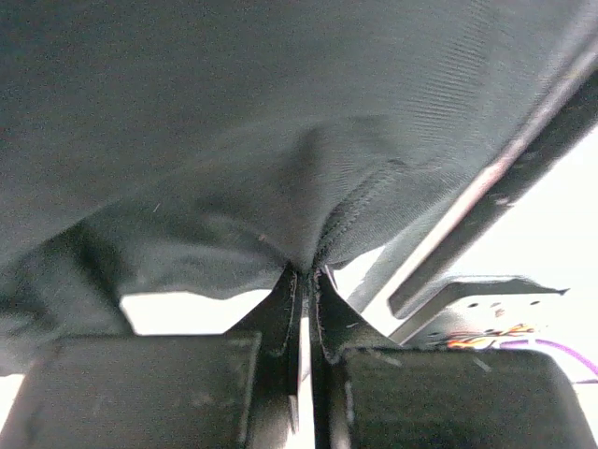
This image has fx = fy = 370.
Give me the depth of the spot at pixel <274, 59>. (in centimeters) 9.7
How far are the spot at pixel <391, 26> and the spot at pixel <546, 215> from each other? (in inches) 3.9
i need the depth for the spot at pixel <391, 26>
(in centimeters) 9.4
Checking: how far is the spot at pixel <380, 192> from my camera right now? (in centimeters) 13.6
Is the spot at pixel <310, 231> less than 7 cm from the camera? No.
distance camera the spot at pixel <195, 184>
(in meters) 0.125
